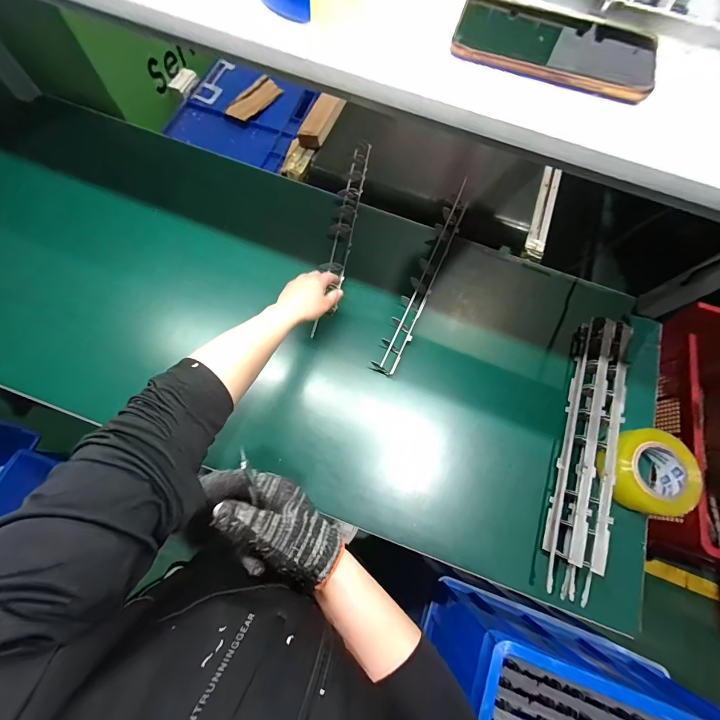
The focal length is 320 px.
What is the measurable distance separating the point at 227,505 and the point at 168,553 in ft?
0.389

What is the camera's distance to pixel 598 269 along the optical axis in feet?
5.322

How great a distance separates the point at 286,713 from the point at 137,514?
15.4 cm

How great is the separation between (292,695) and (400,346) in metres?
0.467

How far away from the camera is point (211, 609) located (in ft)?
0.733

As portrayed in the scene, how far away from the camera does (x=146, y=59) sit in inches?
30.36

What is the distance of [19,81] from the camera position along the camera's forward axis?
663mm

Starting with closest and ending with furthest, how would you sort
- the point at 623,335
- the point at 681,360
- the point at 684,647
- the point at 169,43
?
the point at 623,335, the point at 169,43, the point at 681,360, the point at 684,647

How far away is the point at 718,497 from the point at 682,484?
1185 mm

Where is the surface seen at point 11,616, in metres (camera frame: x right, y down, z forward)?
(-0.177, 0.130, 0.163)

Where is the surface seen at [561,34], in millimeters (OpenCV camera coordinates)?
(207, -334, 330)

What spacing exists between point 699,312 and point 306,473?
1.348 m

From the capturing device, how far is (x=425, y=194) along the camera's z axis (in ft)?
2.377

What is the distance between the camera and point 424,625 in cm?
68.2

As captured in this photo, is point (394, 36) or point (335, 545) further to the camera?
point (394, 36)

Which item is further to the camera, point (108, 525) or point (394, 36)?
point (394, 36)

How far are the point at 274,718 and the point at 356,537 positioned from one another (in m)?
1.134

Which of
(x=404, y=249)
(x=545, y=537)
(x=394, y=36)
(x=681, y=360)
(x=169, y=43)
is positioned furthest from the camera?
(x=681, y=360)

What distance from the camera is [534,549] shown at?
0.506 meters

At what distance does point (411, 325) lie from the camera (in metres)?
0.598

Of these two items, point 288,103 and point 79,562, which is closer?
point 79,562

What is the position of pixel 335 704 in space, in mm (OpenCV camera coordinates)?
(-15, 215, 201)

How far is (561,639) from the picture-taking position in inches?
24.70
